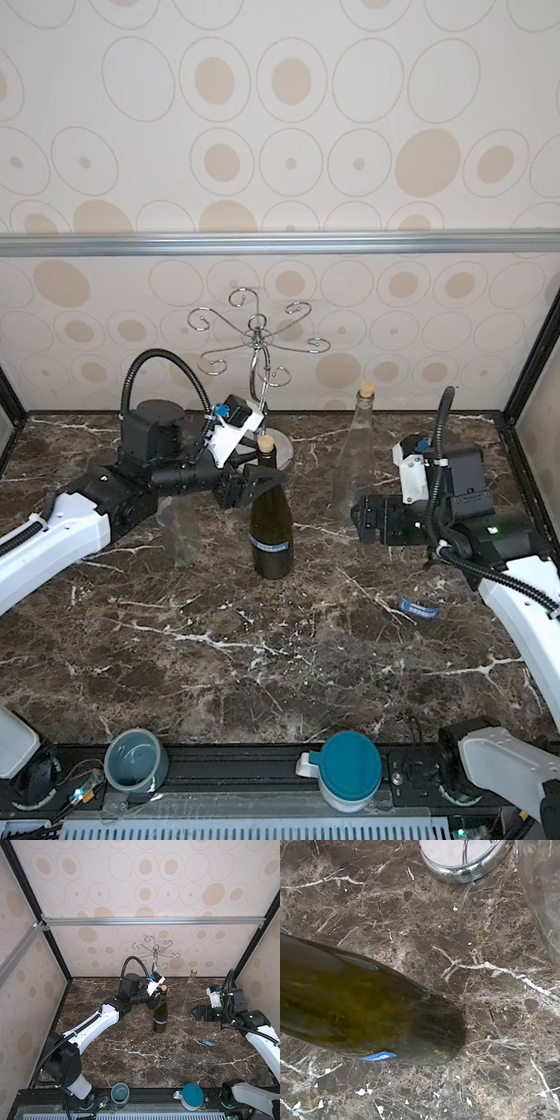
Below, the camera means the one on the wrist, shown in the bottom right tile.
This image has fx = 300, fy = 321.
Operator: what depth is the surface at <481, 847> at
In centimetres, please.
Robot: 39.7
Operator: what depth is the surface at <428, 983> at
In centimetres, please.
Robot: 40.5
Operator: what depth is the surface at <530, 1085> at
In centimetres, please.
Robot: 29.8
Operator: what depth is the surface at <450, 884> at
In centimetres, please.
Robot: 43.2
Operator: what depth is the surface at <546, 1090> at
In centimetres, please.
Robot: 28.8
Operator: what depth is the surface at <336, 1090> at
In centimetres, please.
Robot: 43.3
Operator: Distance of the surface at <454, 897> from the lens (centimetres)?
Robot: 42.2
